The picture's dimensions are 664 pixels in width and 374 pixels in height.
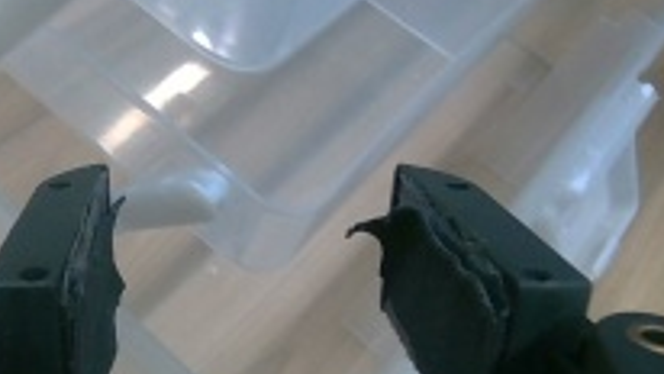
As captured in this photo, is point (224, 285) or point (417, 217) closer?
point (417, 217)

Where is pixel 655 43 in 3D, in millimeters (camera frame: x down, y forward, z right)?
(-50, 275, 111)

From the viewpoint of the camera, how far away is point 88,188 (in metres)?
0.099

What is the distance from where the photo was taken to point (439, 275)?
9.6 centimetres

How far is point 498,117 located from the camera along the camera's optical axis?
0.381 meters

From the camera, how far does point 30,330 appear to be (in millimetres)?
73

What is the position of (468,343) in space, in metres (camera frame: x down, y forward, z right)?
(0.019, 0.089, 0.016)

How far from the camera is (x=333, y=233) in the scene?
0.309 meters

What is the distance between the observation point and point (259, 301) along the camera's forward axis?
27.9 cm

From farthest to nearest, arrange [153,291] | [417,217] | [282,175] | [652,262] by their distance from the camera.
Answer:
[652,262], [282,175], [153,291], [417,217]

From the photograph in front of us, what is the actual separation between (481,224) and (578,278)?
15mm

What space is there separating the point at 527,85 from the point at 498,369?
1.106 feet

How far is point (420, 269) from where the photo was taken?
0.101 m

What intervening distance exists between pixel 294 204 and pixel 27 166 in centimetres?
11.7

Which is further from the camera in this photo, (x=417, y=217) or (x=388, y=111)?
(x=388, y=111)

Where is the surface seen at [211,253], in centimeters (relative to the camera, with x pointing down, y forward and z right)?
(2.7, 28.4, -5.0)

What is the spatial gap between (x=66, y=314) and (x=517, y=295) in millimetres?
51

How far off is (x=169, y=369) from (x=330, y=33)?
26.0 cm

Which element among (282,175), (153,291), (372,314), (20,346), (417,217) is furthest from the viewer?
(282,175)

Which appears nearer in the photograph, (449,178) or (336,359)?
(449,178)

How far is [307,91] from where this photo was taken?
1.153 ft

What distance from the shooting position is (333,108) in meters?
0.350

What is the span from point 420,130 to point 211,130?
105 mm
